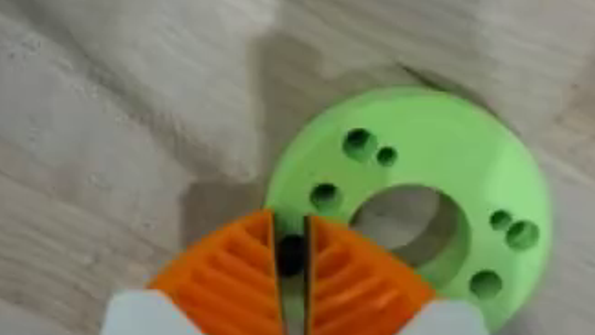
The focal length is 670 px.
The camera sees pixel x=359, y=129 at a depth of 0.199 metres.
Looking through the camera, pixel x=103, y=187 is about 0.217 metres away.
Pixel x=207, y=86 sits 0.208 metres from the camera.
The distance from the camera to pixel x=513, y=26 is 0.204 metres.
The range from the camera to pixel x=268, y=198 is 0.211 metres.
